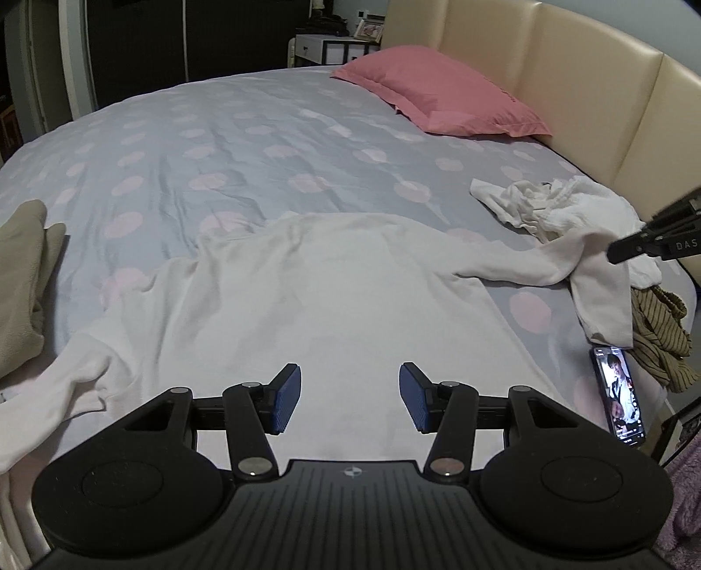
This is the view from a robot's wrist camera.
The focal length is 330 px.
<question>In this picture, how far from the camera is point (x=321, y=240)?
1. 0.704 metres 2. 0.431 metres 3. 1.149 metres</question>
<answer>2.</answer>
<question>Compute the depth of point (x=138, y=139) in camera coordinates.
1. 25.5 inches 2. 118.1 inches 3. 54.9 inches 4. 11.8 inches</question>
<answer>1.</answer>
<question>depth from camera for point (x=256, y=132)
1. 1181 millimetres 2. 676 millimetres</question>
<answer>2.</answer>
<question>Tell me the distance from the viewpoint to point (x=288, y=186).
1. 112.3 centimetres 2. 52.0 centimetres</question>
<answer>2.</answer>
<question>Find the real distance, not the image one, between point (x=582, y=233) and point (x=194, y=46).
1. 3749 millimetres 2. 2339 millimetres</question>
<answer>2.</answer>
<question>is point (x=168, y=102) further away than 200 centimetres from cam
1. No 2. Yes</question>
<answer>1.</answer>
